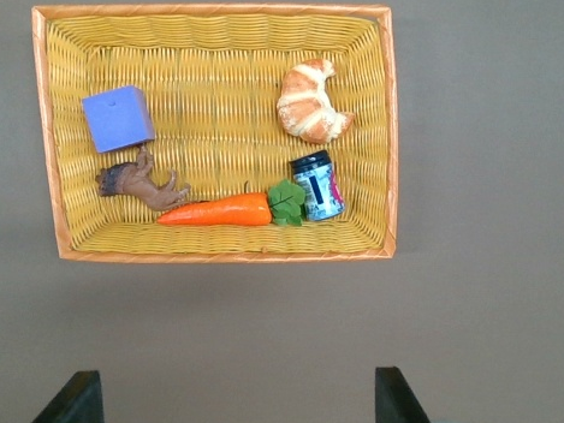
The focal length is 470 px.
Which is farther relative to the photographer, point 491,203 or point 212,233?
point 491,203

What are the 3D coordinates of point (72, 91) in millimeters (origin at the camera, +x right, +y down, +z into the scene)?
(-241, -138, 526)

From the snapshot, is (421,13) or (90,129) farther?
(421,13)

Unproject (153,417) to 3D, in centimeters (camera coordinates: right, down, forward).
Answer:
(-17.0, 27.2, 61.1)

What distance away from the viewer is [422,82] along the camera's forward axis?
574mm

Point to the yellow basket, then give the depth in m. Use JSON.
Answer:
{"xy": [208, 12], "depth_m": 0.489}

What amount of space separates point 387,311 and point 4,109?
21.39 inches

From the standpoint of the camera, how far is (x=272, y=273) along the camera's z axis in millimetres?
596

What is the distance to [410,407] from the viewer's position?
122 millimetres

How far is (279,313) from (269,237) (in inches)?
4.26

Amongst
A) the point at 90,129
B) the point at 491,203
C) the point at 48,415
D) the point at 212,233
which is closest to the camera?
the point at 48,415

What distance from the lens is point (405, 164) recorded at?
587 mm

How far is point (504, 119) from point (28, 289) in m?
0.64

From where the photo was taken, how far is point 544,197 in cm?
60.0

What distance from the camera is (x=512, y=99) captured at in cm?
58.2

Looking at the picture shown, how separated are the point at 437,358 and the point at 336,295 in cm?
16.3

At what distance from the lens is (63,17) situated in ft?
1.57

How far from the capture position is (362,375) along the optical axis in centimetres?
61.9
